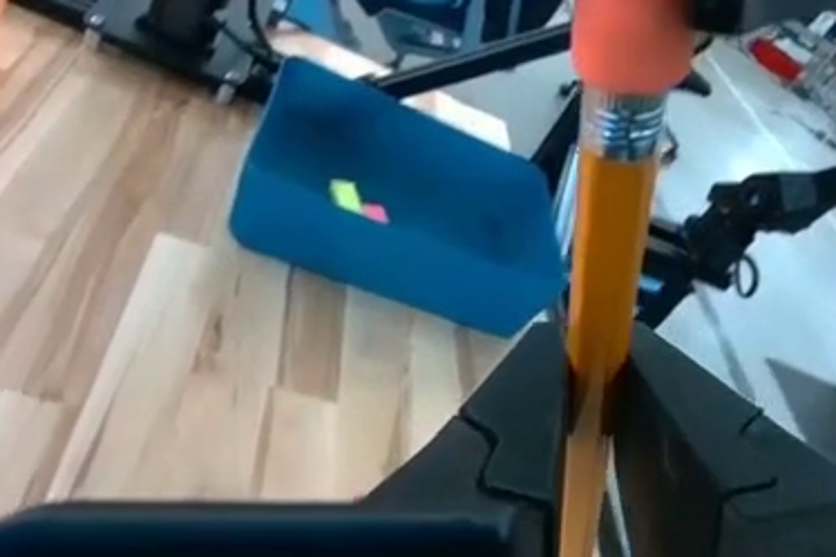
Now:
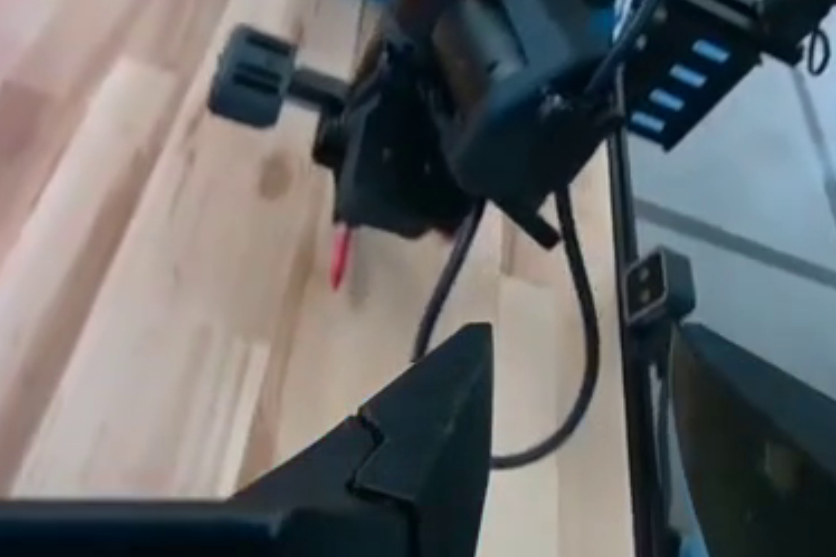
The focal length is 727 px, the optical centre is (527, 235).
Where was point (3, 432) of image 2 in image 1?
out of view
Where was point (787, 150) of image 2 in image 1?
[688, 338]
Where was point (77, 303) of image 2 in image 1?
out of view
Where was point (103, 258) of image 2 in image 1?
out of view
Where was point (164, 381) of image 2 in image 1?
out of view
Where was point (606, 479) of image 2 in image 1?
out of view
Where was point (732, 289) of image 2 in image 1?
hidden
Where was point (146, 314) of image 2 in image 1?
out of view
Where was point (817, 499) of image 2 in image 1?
on the gripper
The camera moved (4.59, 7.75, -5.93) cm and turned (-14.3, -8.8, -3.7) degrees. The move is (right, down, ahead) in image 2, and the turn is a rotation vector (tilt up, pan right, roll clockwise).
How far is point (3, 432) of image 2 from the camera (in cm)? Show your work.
Same point in image 1: out of view, so can't triangulate
Estimated depth ≈ 31.5 cm
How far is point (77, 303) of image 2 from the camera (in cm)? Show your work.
Same point in image 1: out of view, so can't triangulate
Estimated depth ≈ 35.8 cm
